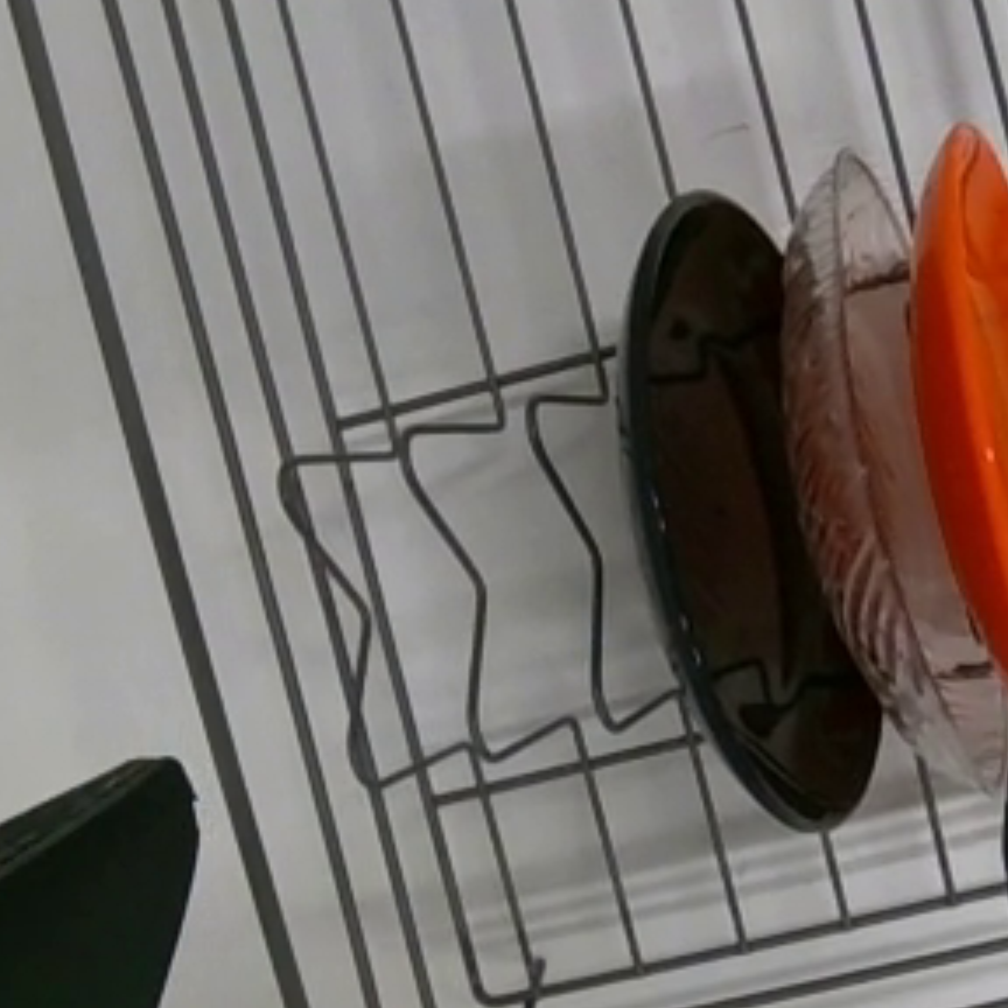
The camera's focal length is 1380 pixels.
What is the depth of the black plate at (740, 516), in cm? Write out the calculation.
Real size: about 14.0 cm
Edge pixels: (668, 206), (804, 832)
Size in pixels = sqrt((804 - 668)^2 + (832 - 206)^2) = 641 px
Distance = focal length * real size / size in pixels = 1380 * 14.0 / 641 = 30.1 cm
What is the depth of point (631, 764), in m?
0.403
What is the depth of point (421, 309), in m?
0.397
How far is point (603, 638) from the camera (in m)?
0.401
